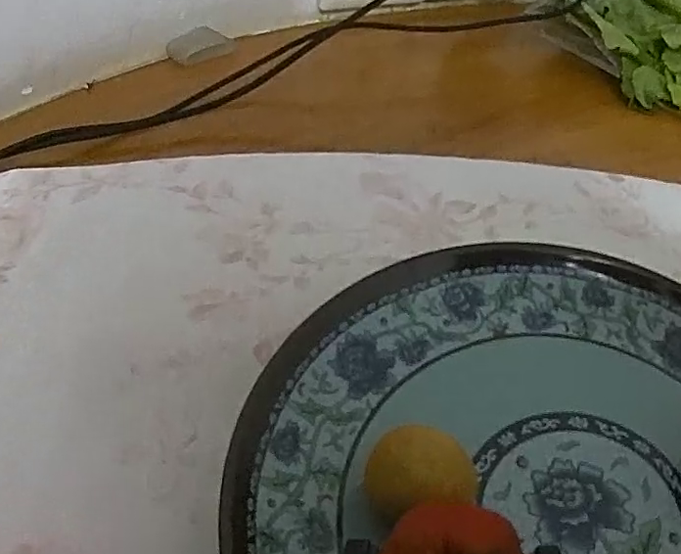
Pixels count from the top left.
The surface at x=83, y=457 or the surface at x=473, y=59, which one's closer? surface at x=83, y=457
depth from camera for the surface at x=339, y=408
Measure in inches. 5.9
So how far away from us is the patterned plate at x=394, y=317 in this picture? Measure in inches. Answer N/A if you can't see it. 6.6
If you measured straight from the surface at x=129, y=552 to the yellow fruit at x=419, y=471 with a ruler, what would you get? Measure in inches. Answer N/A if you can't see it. 2.9
